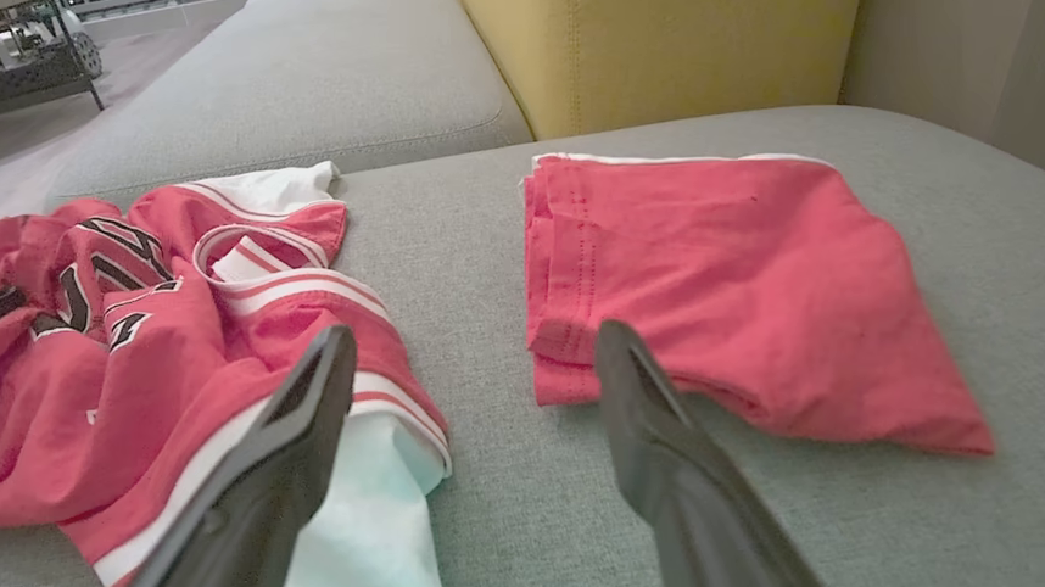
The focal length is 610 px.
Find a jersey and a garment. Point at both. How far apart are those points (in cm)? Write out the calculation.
Jersey: at (105, 452), depth ~ 20.1 cm
Garment: at (727, 251), depth ~ 26.1 cm
Offset in the image plane ~ 24.2 cm
Depth offset = 26.1 - 20.1 = 6.0 cm
Total distance = sqrt(offset in the image plane**2 + depth offset**2) = sqrt(24.2**2 + 6.0**2) = 24.9 cm
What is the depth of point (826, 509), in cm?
19.4
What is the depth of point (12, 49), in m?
2.34
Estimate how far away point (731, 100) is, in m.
0.59
